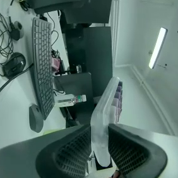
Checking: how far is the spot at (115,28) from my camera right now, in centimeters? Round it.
Somewhere near 256 cm.
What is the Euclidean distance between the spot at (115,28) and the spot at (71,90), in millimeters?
2879 mm or so.
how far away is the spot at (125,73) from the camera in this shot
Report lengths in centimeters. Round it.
364 cm.
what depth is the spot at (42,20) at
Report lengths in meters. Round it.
Its depth is about 0.28 m.
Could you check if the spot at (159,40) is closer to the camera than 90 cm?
No.
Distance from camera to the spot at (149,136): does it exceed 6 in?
No.
